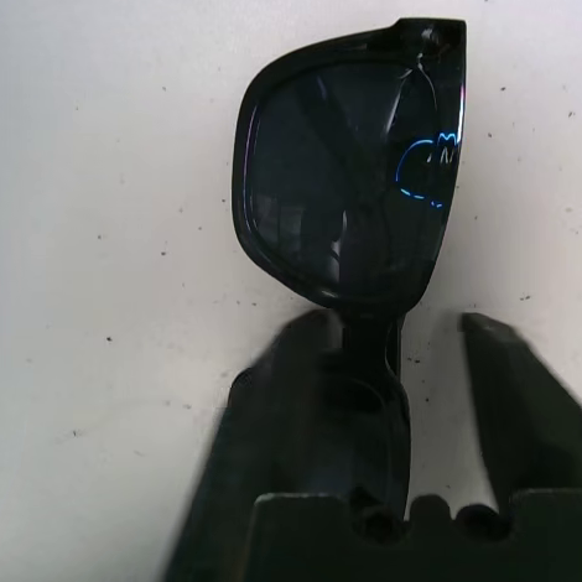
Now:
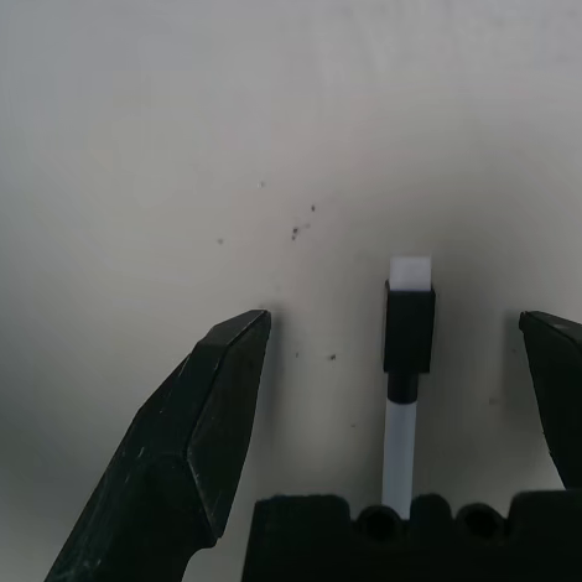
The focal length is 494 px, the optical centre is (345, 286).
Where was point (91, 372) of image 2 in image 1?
out of view
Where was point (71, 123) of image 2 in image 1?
out of view
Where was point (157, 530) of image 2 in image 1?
on the gripper
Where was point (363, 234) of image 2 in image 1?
out of view
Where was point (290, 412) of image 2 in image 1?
out of view
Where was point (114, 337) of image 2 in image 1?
out of view
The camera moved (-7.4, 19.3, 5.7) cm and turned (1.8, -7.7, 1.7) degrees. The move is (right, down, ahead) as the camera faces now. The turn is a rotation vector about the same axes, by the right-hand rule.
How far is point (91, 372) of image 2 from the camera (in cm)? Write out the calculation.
Match in image 1: out of view, so can't triangulate
Depth by eye ≈ 15.3 cm
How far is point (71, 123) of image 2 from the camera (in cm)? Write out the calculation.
Match in image 1: out of view, so can't triangulate
Depth by eye ≈ 13.0 cm
